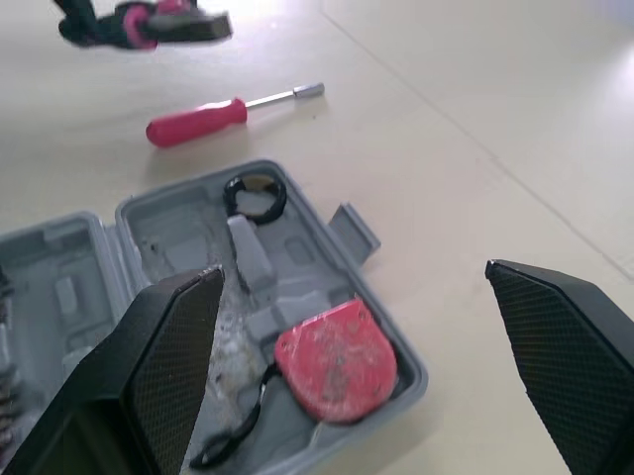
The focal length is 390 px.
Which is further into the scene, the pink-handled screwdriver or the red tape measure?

the pink-handled screwdriver

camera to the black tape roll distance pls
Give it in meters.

about 0.289 m

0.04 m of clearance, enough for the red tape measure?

no

